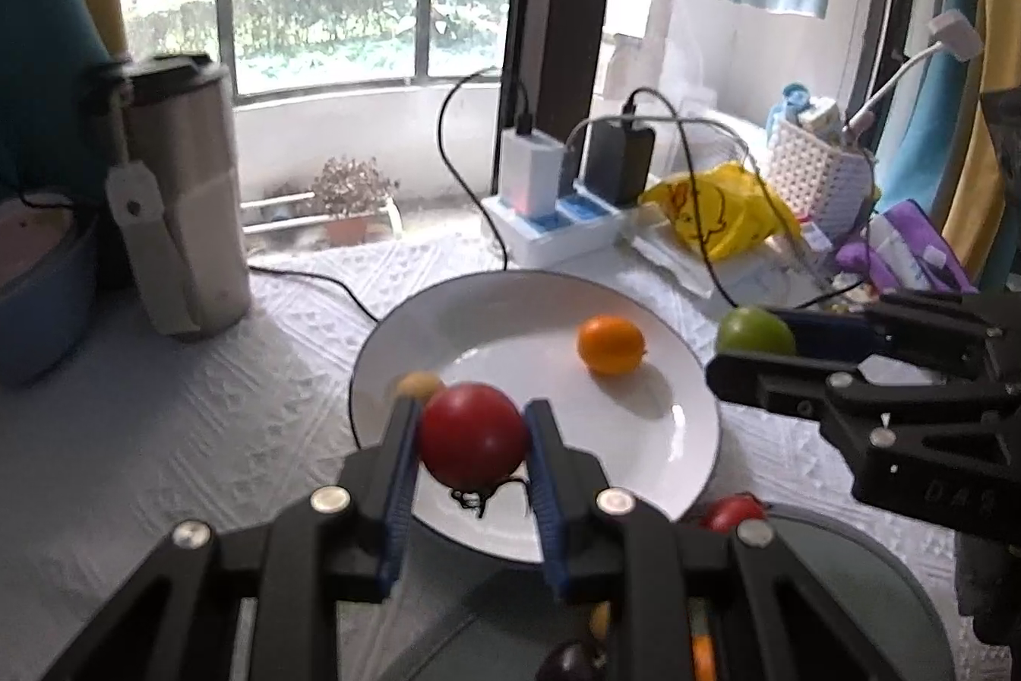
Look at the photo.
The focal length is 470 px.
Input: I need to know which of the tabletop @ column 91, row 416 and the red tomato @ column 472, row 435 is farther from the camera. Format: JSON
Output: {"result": "tabletop"}
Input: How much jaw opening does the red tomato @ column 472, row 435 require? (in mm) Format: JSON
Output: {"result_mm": 25}
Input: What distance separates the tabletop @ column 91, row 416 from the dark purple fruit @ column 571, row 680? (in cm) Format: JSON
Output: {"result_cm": 26.5}
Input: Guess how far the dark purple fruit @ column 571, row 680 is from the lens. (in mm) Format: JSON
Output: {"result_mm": 109}
